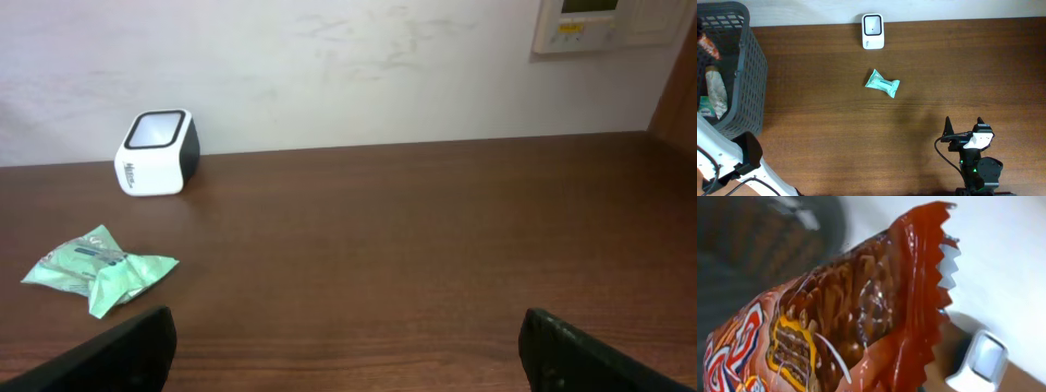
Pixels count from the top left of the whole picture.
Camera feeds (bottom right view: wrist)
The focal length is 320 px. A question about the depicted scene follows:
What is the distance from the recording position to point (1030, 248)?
0.498 meters

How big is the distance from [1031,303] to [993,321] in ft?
0.351

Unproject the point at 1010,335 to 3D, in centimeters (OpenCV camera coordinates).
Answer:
(31.3, 9.2, 70.9)

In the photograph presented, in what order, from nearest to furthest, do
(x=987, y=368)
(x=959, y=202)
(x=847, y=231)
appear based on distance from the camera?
(x=847, y=231) < (x=959, y=202) < (x=987, y=368)

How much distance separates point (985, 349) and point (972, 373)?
0.059 m

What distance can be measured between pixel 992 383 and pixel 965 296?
187mm

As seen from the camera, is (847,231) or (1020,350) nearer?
(847,231)

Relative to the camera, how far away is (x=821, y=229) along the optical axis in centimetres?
35.9

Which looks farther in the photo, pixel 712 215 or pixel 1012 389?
pixel 1012 389

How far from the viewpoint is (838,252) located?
1.080 feet

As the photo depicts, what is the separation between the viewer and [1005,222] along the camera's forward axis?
0.477 m

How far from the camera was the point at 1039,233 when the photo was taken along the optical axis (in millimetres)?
469

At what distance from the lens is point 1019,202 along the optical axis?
440 mm

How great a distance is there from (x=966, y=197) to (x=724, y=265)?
1.283 ft

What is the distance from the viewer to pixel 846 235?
34.5 centimetres

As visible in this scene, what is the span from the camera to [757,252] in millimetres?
471

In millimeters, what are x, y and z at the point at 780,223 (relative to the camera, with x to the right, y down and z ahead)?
(-111, -88, 401)
